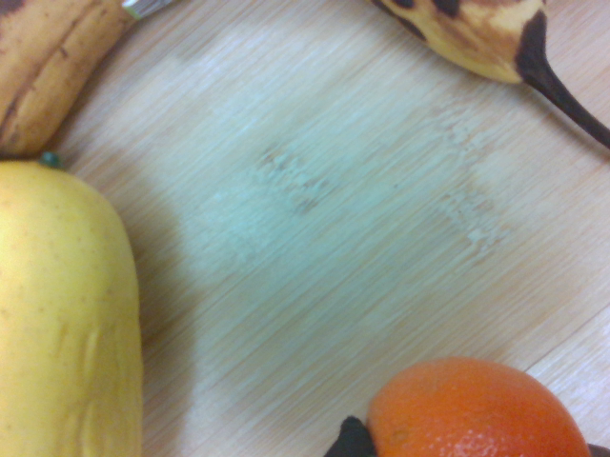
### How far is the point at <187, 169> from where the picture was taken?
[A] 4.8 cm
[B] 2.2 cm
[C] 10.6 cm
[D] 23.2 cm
[D]

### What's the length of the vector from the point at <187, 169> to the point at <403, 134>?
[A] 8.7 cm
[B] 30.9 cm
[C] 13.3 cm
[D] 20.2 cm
[A]

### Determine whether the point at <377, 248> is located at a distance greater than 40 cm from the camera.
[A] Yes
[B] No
[B]

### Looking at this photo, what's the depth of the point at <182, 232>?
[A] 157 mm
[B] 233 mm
[B]

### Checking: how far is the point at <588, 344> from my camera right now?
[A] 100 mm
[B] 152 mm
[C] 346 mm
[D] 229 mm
[D]

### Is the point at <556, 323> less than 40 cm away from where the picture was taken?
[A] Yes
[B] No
[A]

